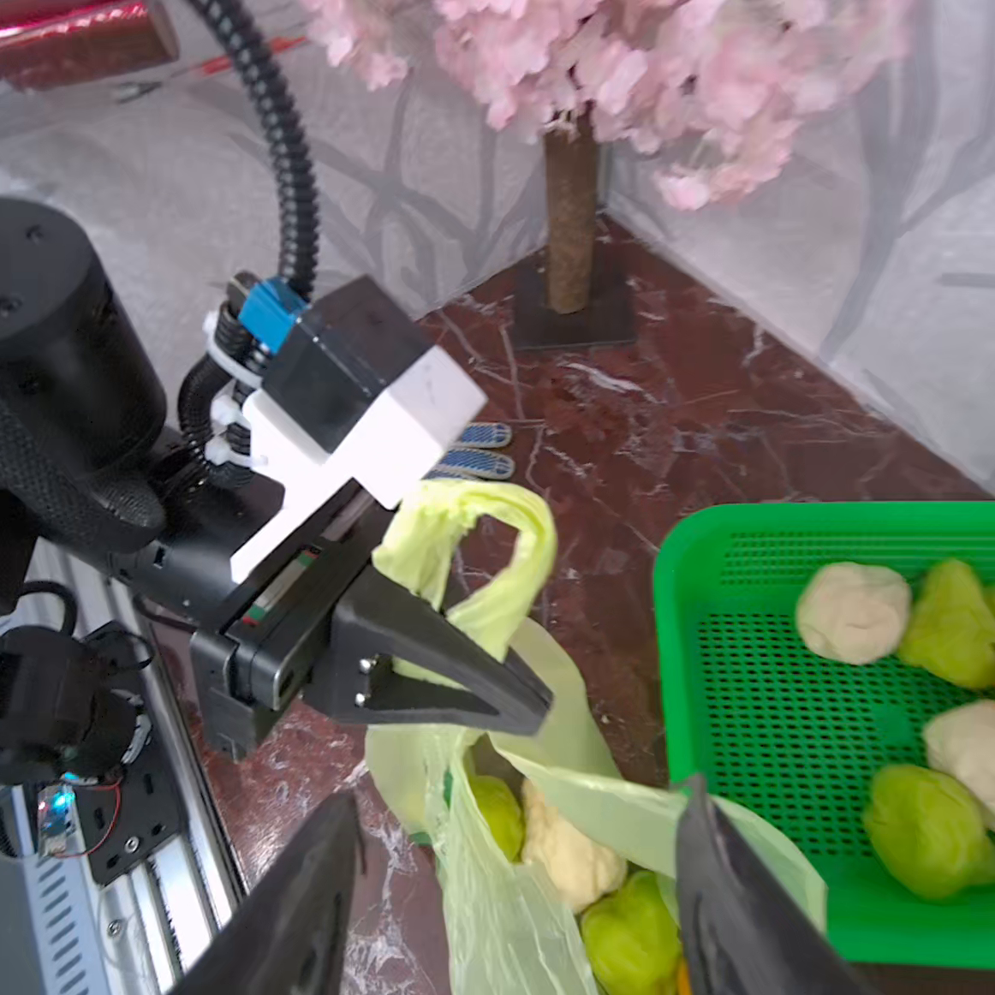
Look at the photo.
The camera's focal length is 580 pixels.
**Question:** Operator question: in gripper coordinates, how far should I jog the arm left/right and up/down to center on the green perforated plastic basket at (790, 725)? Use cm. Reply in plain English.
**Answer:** Move 21.9cm to the right and 27.4cm down.

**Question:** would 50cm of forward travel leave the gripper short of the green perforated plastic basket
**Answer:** No.

